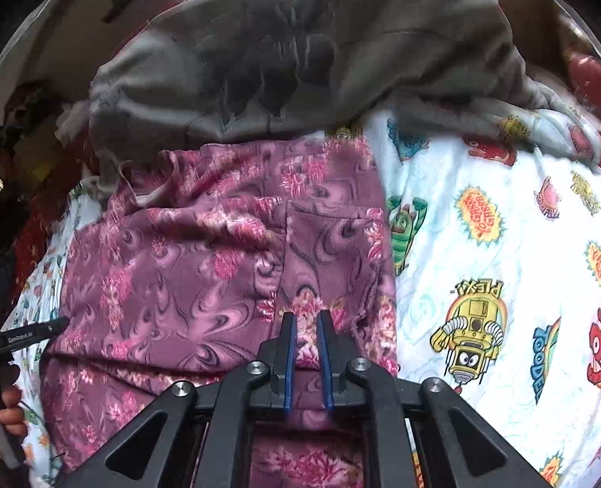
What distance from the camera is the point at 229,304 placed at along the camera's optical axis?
0.136 meters

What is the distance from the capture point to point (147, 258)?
17.7 centimetres

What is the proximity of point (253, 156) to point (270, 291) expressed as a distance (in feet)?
0.451

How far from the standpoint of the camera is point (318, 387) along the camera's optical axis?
9.4cm

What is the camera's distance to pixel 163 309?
14.6cm

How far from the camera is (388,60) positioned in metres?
0.161

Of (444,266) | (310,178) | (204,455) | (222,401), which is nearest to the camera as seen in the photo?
(204,455)

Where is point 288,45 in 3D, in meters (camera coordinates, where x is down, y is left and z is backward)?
(-0.196, 0.012, -0.183)

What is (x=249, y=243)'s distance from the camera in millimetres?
153

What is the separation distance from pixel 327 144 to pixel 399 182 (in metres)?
0.072

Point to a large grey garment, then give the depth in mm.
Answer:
(258, 63), 198 mm

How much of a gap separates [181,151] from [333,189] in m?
0.174

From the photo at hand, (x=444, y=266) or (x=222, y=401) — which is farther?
(x=444, y=266)

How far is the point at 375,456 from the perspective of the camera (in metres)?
0.039

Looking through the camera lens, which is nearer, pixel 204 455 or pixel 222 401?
pixel 204 455

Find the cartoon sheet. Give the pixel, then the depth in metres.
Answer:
[497, 262], 0.104 metres

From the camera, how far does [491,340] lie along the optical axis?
0.278 feet

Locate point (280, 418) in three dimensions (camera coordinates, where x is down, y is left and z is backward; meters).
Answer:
(0.054, 0.006, -0.063)

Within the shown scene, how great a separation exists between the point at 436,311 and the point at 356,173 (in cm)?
10.9
